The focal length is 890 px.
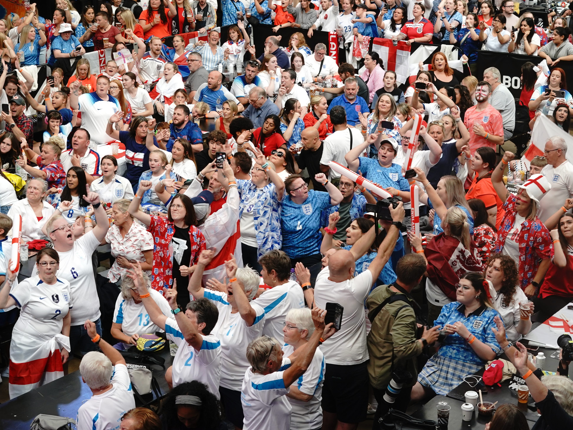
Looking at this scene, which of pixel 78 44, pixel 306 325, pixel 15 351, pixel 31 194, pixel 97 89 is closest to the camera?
pixel 306 325

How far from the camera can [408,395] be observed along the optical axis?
19.8 feet

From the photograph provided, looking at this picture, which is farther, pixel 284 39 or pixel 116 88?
pixel 284 39

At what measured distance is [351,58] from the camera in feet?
46.7

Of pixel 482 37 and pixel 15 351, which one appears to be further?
pixel 482 37

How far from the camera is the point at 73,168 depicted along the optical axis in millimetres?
8144

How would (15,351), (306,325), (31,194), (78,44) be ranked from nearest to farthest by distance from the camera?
(306,325), (15,351), (31,194), (78,44)

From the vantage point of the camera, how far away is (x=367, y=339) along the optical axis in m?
6.20

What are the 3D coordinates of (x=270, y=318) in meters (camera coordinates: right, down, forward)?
(-0.11, 0.72, 6.17)

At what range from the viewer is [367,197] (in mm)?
7994

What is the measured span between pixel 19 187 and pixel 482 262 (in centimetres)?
489

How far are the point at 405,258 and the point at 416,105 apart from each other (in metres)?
4.39

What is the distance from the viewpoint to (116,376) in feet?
18.8

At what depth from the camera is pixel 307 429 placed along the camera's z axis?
5.78m

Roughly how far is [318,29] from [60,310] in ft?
29.7

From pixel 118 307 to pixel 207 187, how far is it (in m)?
1.76

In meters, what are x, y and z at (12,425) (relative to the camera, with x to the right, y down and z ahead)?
(-1.79, 1.37, 5.92)

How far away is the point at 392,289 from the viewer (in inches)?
243

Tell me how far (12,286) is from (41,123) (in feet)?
15.8

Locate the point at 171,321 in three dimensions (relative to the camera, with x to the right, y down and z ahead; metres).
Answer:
(-0.76, 0.70, 5.89)

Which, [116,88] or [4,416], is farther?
[116,88]

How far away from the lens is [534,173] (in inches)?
316

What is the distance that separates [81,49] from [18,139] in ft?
11.7
